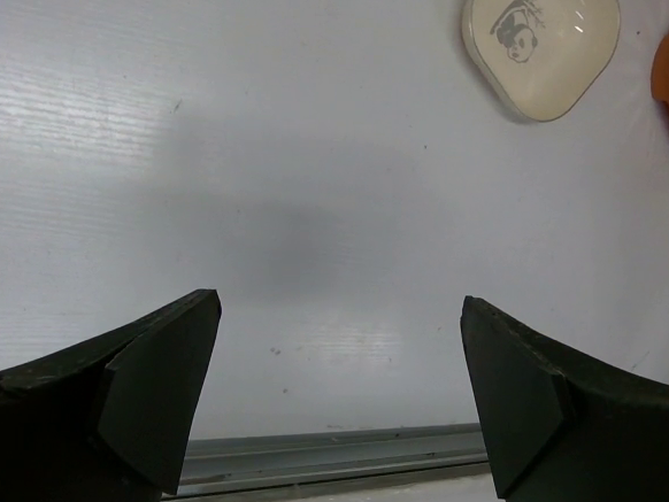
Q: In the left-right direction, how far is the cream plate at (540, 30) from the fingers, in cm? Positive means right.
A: 17.6
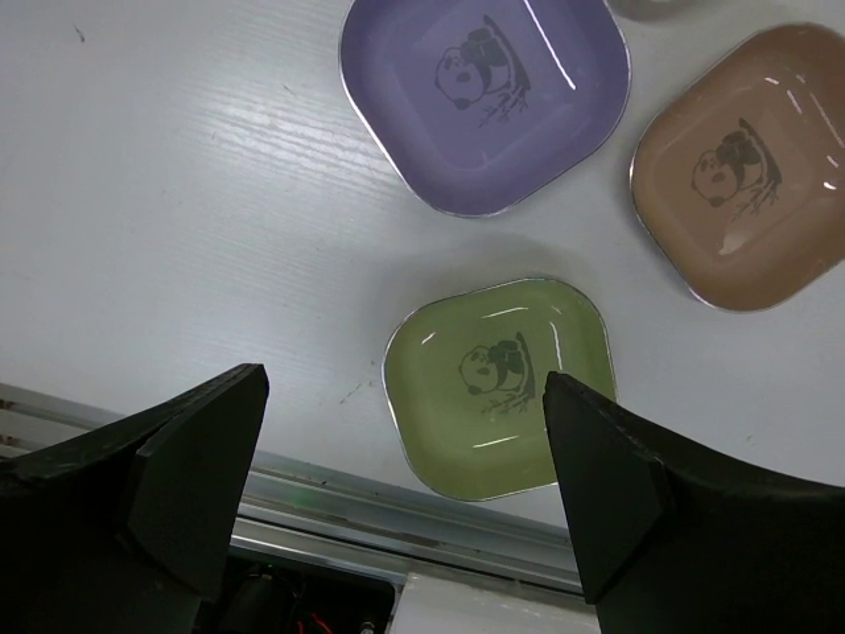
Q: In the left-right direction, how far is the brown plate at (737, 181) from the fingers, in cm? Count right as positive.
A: 20.7
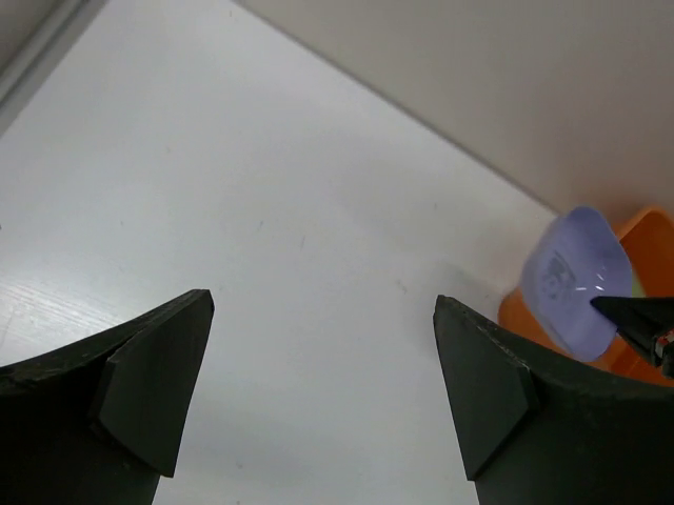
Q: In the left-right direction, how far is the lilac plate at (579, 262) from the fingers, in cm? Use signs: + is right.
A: 27.6
